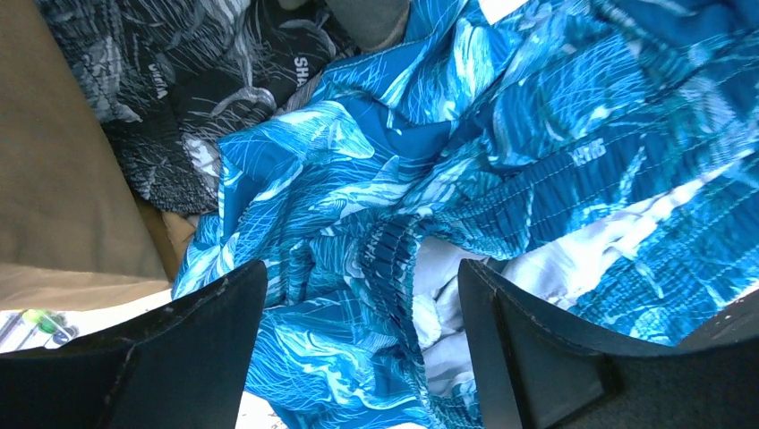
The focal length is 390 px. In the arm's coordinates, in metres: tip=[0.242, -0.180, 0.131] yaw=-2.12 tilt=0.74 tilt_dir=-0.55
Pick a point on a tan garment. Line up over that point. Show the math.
Tan garment: pixel (80, 263)
Going straight down, the gripper lands at: (368, 242)
Error right in the image ≈ -0.119 m
Error up in the image ≈ 0.000 m
Image right, in the arm's axes = (cos(yaw), sin(yaw)) = (cos(-2.12), sin(-2.12)) = (-0.522, -0.853)
Image up, in the arm's axes = (-sin(yaw), cos(yaw)) = (0.853, -0.522)
Move = error right × image right + error up × image up = -0.119 × (-0.522, -0.853) + 0.000 × (0.853, -0.522) = (0.062, 0.102) m
Target = tip + move = (0.242, -0.180) + (0.062, 0.102) = (0.304, -0.078) m
Length of the move = √(0.062² + 0.102²) = 0.119 m
Lined up before moving (within 0.02 m)? 0.119 ≥ 0.02, so no
